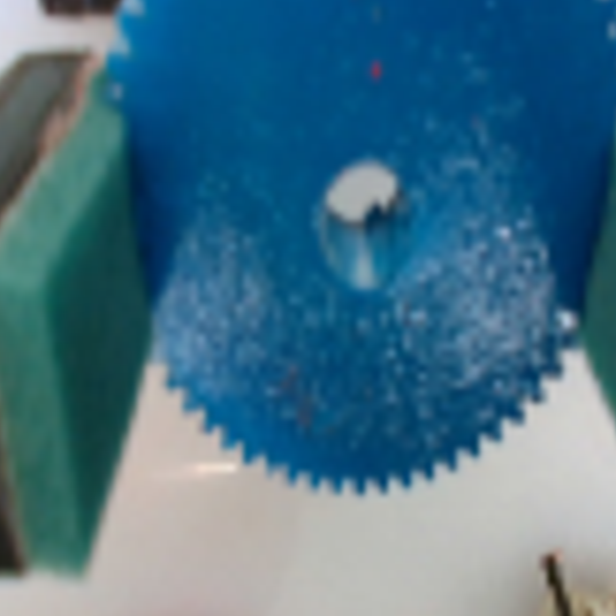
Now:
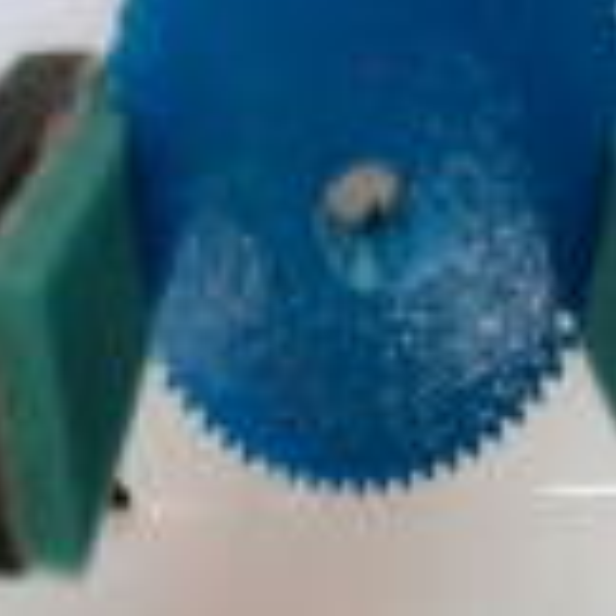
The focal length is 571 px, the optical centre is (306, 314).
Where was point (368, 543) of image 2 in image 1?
[390, 572]
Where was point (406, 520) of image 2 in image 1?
[429, 548]
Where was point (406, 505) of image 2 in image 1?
[429, 533]
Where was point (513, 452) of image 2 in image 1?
[539, 478]
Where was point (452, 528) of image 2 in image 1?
[475, 554]
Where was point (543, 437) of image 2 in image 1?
[569, 462]
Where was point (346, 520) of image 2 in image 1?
[367, 550]
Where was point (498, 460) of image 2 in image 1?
[523, 486]
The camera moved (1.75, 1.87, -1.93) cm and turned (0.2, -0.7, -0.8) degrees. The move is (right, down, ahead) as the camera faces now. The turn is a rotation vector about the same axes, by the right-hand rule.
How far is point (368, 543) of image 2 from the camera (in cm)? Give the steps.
In image 1: (390, 572)
Lens distortion: too large to triangulate
Depth ≈ 42.6 cm
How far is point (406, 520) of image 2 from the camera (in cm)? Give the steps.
In image 1: (429, 548)
Lens distortion: too large to triangulate
Depth ≈ 41.7 cm
